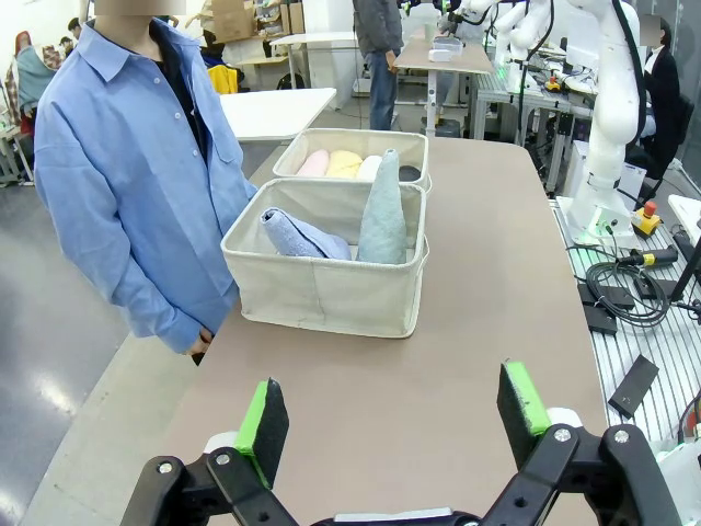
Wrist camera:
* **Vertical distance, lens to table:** 470 millimeters.
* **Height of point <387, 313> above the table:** 53 millimeters.
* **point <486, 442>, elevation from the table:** 0 millimeters.
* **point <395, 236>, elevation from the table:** 104 millimeters.
